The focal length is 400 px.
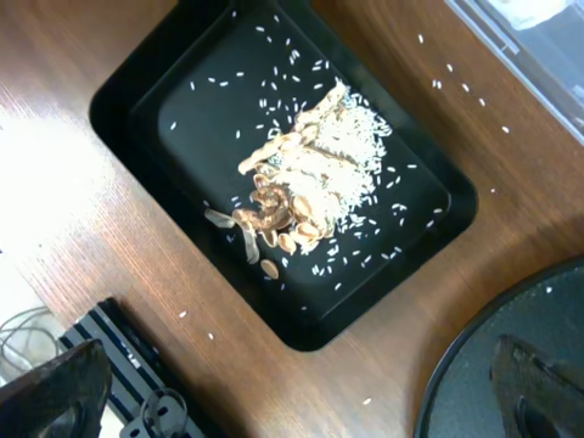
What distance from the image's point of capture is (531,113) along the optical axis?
305 millimetres

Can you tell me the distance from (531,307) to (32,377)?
340mm

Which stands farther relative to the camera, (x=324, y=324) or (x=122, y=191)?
(x=122, y=191)

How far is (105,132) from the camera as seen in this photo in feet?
1.107

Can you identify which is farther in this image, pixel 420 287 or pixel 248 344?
pixel 248 344

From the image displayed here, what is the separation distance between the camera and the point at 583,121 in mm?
291

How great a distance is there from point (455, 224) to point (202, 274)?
219 mm

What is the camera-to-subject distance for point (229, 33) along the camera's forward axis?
0.334 metres

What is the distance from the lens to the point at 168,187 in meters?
0.348

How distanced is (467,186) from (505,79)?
9.8 centimetres

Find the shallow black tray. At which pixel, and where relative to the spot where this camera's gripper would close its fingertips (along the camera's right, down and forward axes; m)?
(145,85), offset (-0.128, -0.148, 0.247)

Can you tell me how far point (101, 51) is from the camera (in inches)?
13.93

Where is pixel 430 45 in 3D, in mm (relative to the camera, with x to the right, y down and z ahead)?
(110, -139, 311)

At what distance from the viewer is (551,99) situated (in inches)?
11.64

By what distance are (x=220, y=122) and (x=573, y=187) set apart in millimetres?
293

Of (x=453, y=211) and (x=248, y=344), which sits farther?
(x=248, y=344)

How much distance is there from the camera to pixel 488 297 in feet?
1.058

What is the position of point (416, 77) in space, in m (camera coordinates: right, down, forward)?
(0.101, -0.114, 0.315)
